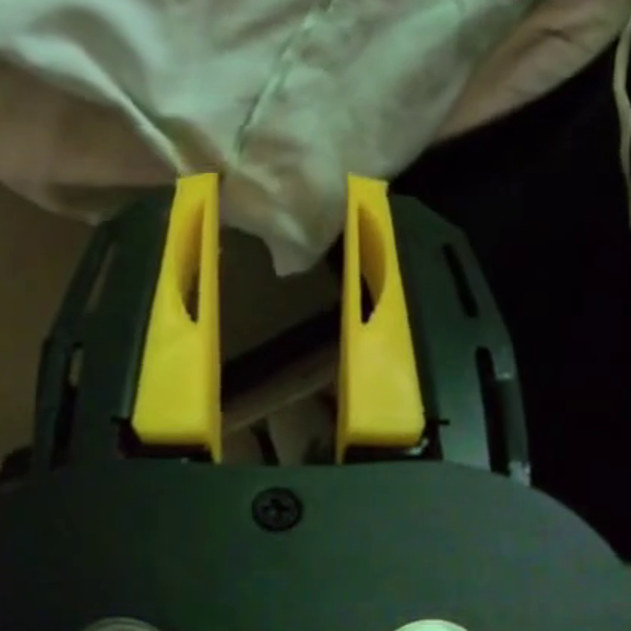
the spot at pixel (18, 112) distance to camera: 0.137 m
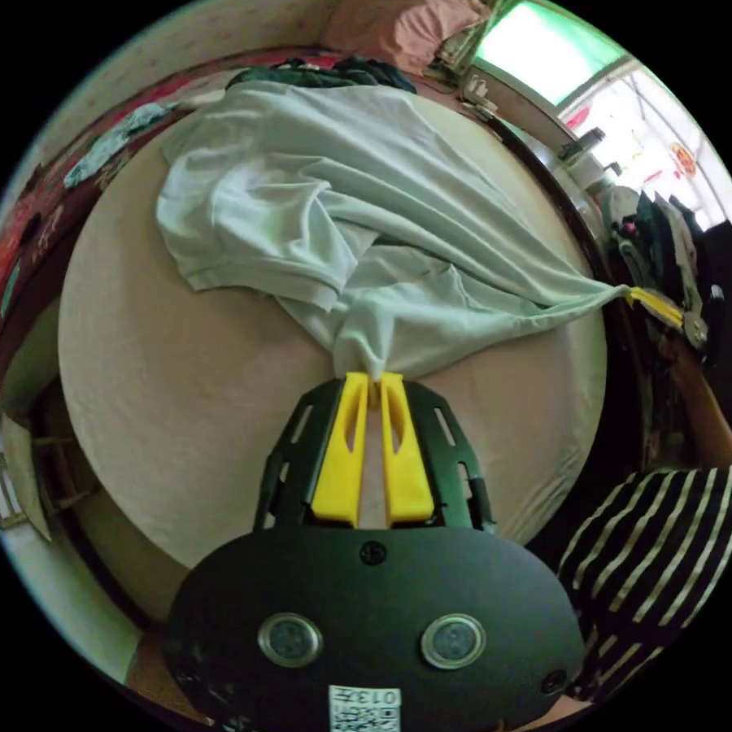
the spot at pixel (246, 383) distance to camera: 0.173 m
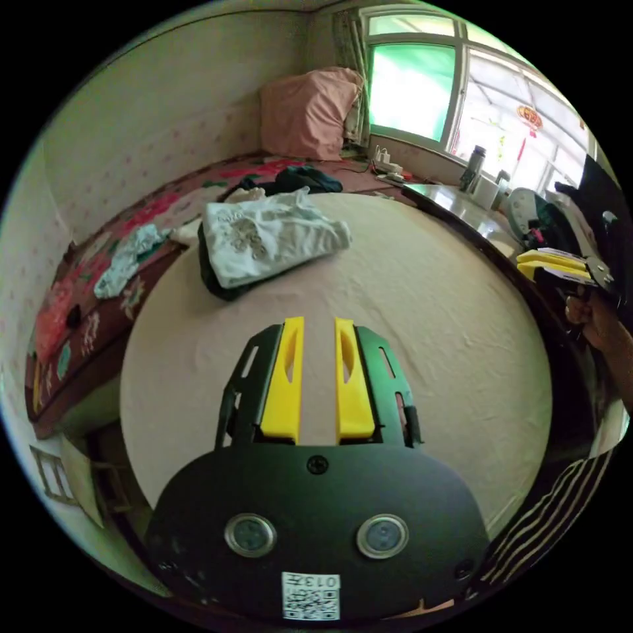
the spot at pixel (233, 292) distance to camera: 0.277 m
